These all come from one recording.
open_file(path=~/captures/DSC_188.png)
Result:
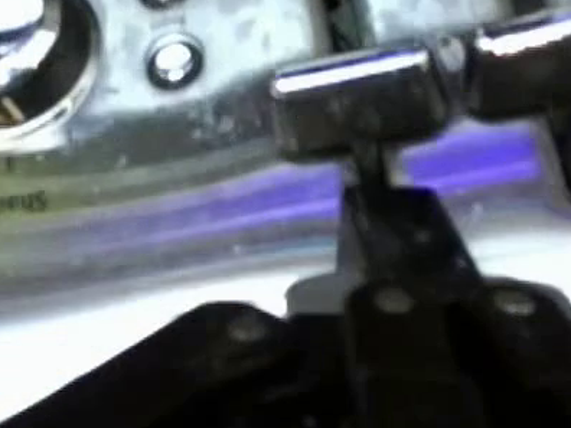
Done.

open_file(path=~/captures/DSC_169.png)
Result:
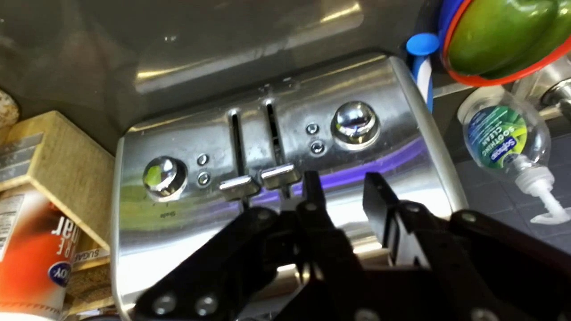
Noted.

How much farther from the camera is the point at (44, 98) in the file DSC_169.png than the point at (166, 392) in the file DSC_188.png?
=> 21.4cm.
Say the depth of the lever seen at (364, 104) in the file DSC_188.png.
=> 18.2cm.
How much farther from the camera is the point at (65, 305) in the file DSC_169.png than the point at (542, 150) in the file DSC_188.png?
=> 22.4cm.
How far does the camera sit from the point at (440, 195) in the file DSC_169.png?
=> 23.7cm.
